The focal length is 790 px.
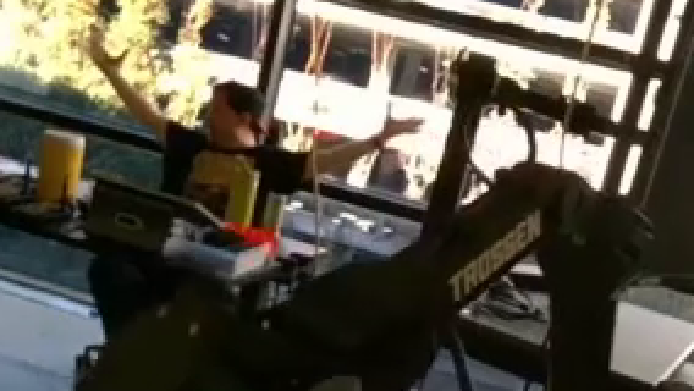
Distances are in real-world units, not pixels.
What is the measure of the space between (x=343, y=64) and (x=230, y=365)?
129.08 inches

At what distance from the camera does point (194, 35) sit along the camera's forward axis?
12.353ft

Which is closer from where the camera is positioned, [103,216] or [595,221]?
[595,221]

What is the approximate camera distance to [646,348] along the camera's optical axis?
4.317ft

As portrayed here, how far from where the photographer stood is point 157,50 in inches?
150.21

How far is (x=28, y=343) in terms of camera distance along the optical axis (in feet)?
11.226

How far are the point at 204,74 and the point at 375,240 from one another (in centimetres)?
109.1

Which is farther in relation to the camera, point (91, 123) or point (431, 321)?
point (91, 123)

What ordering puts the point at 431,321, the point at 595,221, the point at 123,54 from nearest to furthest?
the point at 431,321, the point at 595,221, the point at 123,54

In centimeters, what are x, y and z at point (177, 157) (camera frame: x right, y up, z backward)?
(-55.2, 11.8, -272.6)

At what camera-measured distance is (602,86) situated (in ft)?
10.910

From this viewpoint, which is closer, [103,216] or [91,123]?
[103,216]

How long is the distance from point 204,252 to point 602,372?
5.352 ft

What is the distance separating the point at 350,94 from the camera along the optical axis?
3601 mm

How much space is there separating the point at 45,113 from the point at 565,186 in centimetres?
377.1

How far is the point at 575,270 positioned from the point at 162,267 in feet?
5.616

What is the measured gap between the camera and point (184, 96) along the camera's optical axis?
3789 mm

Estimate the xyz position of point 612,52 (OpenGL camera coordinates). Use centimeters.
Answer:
(112.4, 60.3, -331.1)

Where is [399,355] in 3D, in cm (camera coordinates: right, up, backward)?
(3.1, -9.2, -45.0)

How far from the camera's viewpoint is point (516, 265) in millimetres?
549

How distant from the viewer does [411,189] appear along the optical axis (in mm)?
3535

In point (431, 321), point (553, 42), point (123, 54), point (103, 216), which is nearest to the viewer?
point (431, 321)

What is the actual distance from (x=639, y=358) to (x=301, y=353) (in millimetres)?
987
